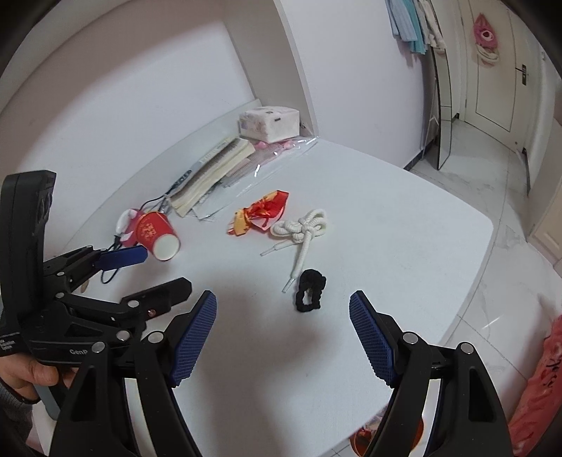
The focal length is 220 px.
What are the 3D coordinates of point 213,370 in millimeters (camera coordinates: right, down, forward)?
(-76, 151, 206)

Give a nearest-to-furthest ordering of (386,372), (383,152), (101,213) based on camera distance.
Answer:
1. (386,372)
2. (101,213)
3. (383,152)

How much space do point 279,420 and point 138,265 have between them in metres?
0.367

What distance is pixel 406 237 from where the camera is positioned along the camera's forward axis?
24.0 centimetres

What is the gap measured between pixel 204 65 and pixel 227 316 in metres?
0.538

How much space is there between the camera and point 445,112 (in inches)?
38.20

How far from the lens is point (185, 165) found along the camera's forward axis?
18.78 inches

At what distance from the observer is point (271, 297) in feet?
0.814

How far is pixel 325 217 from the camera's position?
0.939 feet

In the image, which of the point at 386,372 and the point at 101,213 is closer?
the point at 386,372

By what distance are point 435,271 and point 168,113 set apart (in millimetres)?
583

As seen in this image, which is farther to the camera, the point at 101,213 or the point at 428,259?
the point at 101,213

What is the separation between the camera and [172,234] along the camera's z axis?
13.04 inches

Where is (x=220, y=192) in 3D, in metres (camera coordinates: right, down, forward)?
(-0.118, -0.090, 0.412)

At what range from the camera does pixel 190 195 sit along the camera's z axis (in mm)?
394

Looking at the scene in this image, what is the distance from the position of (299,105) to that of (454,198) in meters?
0.351

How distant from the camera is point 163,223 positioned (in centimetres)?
34.0
